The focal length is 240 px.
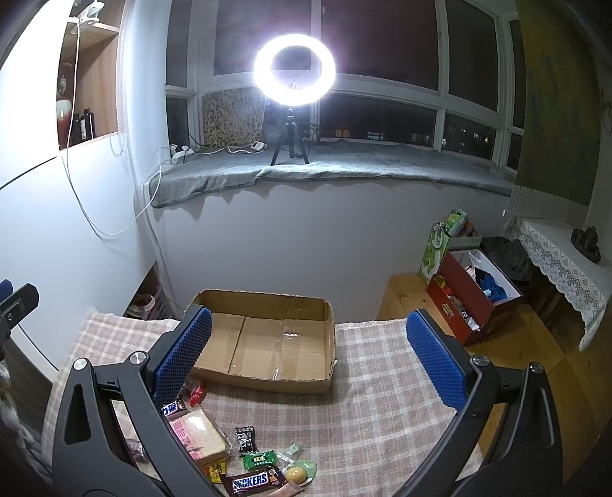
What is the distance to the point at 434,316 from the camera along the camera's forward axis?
28.78 inches

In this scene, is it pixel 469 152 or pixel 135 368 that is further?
pixel 469 152

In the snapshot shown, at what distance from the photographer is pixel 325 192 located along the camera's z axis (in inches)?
29.12

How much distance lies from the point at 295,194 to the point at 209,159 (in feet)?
1.431

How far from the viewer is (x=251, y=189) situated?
2.350 feet

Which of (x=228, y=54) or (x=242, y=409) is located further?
(x=228, y=54)

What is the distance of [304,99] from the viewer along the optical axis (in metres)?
0.674

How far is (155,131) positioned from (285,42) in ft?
1.966

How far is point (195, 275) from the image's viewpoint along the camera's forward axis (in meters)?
0.865

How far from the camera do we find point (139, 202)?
0.677 meters

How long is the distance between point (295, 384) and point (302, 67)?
1486 mm

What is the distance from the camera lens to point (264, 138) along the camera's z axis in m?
1.195

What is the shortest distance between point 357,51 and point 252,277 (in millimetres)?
1415

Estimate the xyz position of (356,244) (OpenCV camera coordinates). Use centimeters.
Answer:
(17.8, 0.9, 84.6)

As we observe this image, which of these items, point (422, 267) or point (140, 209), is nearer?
point (140, 209)

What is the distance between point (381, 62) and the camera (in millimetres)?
1108

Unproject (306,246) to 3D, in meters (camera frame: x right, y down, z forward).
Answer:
(-0.003, 0.017, 0.833)

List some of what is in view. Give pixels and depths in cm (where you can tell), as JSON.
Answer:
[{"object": "black candy", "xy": [246, 439], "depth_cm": 23.4}, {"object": "green candy", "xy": [260, 461]}, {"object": "green bag", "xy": [436, 249], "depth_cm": 81.4}, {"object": "red box", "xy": [474, 298], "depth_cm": 59.6}, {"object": "checked tablecloth", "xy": [367, 398], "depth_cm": 30.4}, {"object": "tripod", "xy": [291, 133], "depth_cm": 75.8}]
